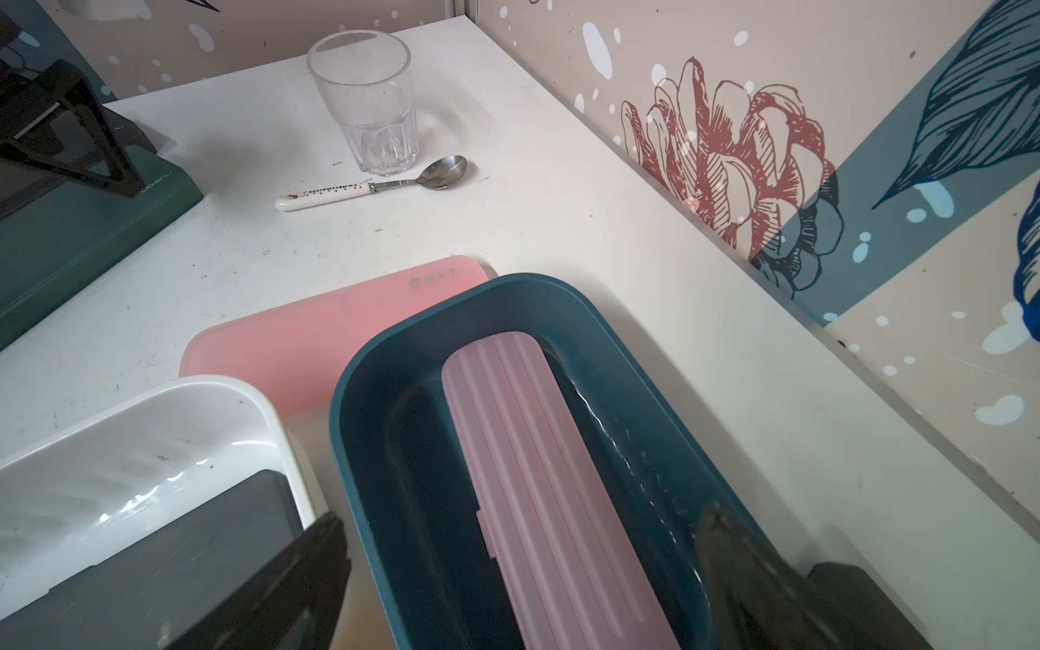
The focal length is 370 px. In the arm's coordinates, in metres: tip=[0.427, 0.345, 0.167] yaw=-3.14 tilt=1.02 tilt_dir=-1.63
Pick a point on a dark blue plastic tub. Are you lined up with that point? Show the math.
Dark blue plastic tub: at (395, 443)
Spot straight below the gripper: (497, 546)
Gap right in the image ≈ -0.069 m
Gap up in the image ≈ 0.055 m
Image right, in the arm's axes = (cos(yaw), sin(yaw)) = (cos(-3.14), sin(-3.14)) = (-1.000, -0.002)
Image up, in the arm's axes = (-sin(yaw), cos(yaw)) = (0.002, -1.000)
Move = gap right × image right + gap up × image up = -0.069 × (-1.000, -0.002) + 0.055 × (0.002, -1.000) = (0.069, -0.055) m
Target = tip + move = (0.427, 0.345) + (0.069, -0.055) = (0.496, 0.290) m
Length of the move = √(0.069² + (-0.055)²) = 0.088 m
Lined up (within 0.02 m)? 0.088 ≥ 0.02, so no
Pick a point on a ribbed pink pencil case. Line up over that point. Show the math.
Ribbed pink pencil case: at (583, 599)
Spot straight below the gripper: (497, 546)
Gap right in the image ≈ 0.046 m
Gap up in the image ≈ -0.022 m
Image right, in the arm's axes = (cos(yaw), sin(yaw)) = (cos(-3.14), sin(-3.14)) = (-1.000, -0.002)
Image up, in the arm's axes = (-sin(yaw), cos(yaw)) = (0.002, -1.000)
Move = gap right × image right + gap up × image up = 0.046 × (-1.000, -0.002) + (-0.022) × (0.002, -1.000) = (-0.046, 0.022) m
Target = tip + move = (0.427, 0.345) + (-0.046, 0.022) = (0.381, 0.367) m
Length of the move = √((-0.046)² + 0.022²) = 0.051 m
Already lined up (within 0.02 m)? 0.051 ≥ 0.02, so no
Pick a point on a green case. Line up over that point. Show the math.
Green case: at (92, 220)
Spot straight below the gripper: (497, 546)
Gap right in the image ≈ -0.323 m
Gap up in the image ≈ 0.199 m
Image right, in the arm's axes = (cos(yaw), sin(yaw)) = (cos(-3.14), sin(-3.14)) = (-1.000, -0.002)
Image up, in the arm's axes = (-sin(yaw), cos(yaw)) = (0.002, -1.000)
Move = gap right × image right + gap up × image up = -0.323 × (-1.000, -0.002) + 0.199 × (0.002, -1.000) = (0.323, -0.198) m
Target = tip + move = (0.427, 0.345) + (0.323, -0.198) = (0.750, 0.147) m
Length of the move = √(0.323² + (-0.198)²) = 0.379 m
Already lined up (within 0.02 m)? 0.379 ≥ 0.02, so no
